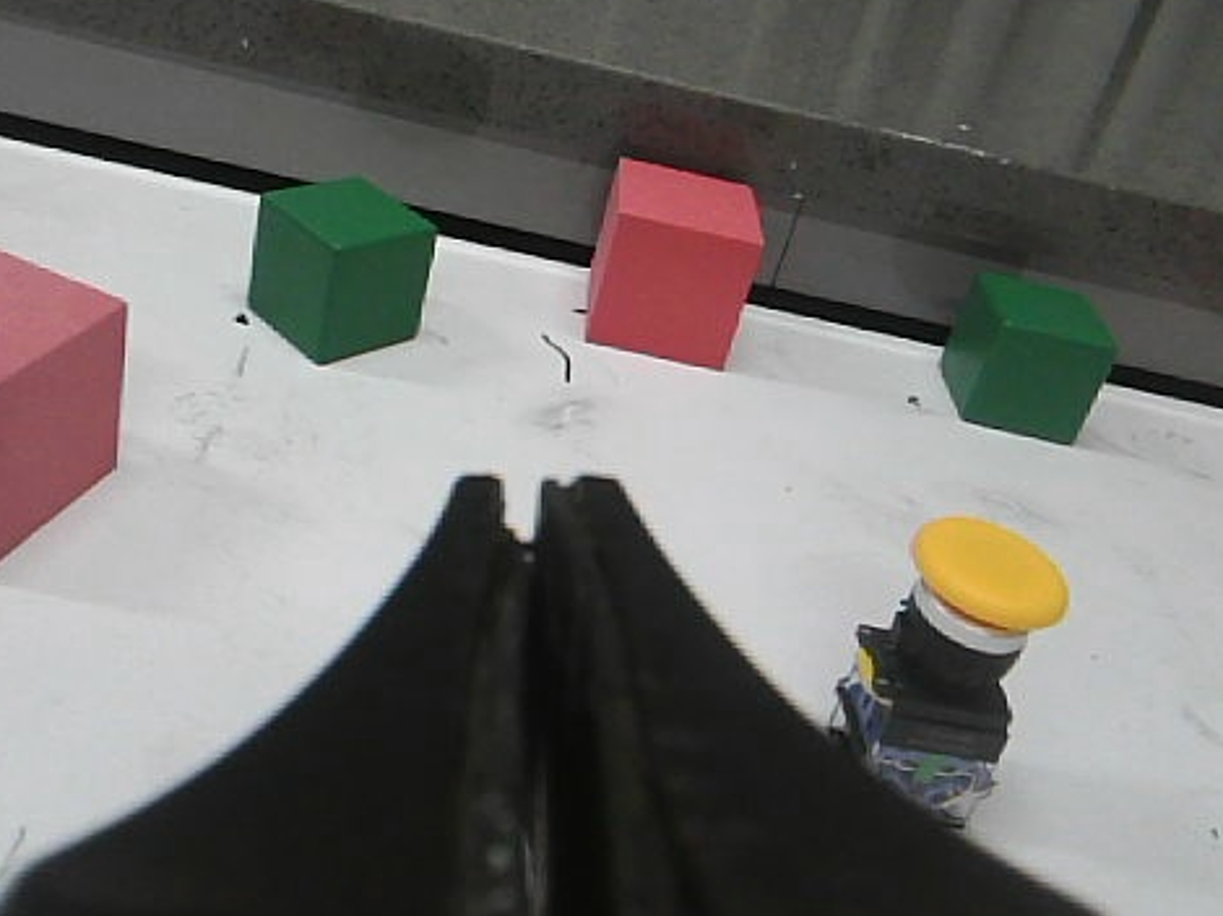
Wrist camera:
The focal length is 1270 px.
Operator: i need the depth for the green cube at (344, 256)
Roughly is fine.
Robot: 45 cm
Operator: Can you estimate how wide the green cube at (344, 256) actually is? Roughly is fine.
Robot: 6 cm
